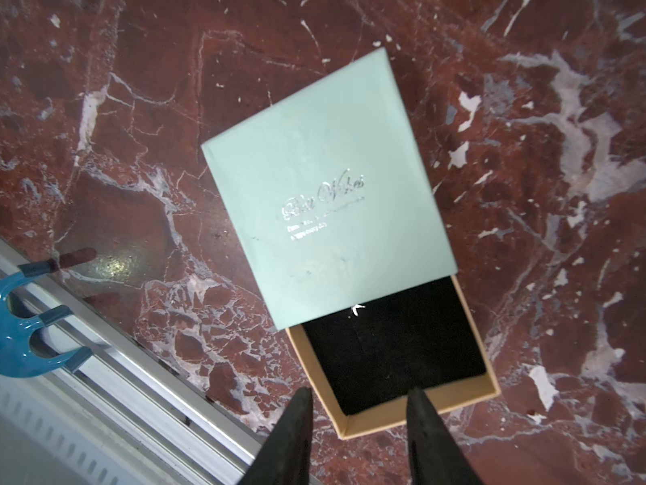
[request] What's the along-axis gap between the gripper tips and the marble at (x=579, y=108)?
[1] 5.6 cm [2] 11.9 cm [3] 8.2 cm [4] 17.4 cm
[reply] 3
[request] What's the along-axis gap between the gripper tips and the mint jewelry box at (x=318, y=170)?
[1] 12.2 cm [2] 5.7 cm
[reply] 2
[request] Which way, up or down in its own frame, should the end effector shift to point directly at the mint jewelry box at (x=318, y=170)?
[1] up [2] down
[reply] 1
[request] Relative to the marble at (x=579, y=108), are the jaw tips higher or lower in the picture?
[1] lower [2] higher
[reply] 1
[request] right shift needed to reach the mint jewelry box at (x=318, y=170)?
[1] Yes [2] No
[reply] 2
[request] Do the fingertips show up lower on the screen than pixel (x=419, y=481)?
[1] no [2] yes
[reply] 1
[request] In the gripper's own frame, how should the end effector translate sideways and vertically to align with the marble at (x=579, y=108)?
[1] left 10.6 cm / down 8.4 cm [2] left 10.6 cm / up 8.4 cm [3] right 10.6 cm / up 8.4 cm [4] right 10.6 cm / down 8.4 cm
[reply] 3
